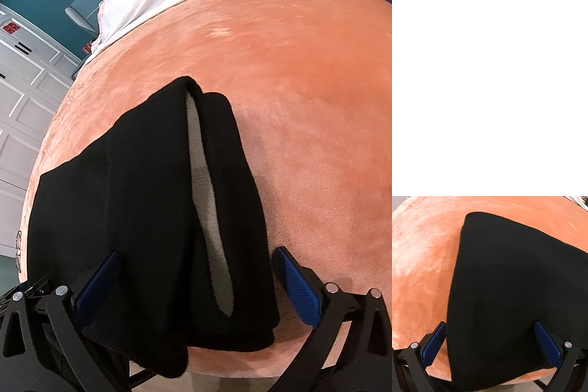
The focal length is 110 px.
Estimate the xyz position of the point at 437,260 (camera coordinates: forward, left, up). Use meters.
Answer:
(0.149, 0.083, 0.053)

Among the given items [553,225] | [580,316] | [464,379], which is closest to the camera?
[464,379]

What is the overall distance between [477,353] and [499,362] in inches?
1.11

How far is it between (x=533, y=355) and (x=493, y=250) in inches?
5.68

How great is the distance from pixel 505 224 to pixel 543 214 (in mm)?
214

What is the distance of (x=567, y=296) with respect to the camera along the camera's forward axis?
0.129 metres

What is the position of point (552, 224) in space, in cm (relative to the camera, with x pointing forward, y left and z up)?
(22.3, -17.8, 19.9)

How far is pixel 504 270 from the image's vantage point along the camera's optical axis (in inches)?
5.00

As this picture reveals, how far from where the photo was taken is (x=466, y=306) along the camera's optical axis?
11.3 centimetres

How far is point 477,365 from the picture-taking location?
101 millimetres

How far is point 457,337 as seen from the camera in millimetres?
105

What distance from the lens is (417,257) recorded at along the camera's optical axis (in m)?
0.148

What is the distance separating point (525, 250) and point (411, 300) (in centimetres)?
17.8

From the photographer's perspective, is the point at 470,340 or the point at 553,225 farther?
the point at 553,225

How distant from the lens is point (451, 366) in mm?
96

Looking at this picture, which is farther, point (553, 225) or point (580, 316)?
point (553, 225)

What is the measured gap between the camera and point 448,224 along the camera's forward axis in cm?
18.2

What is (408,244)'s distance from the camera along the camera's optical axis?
158 mm

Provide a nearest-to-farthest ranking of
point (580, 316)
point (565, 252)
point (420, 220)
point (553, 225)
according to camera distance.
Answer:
point (580, 316) < point (565, 252) < point (420, 220) < point (553, 225)

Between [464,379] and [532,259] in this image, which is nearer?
[464,379]

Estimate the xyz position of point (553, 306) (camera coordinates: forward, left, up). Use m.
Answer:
(0.123, -0.083, -0.016)

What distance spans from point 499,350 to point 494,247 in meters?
0.126

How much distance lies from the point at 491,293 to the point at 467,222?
12.6cm
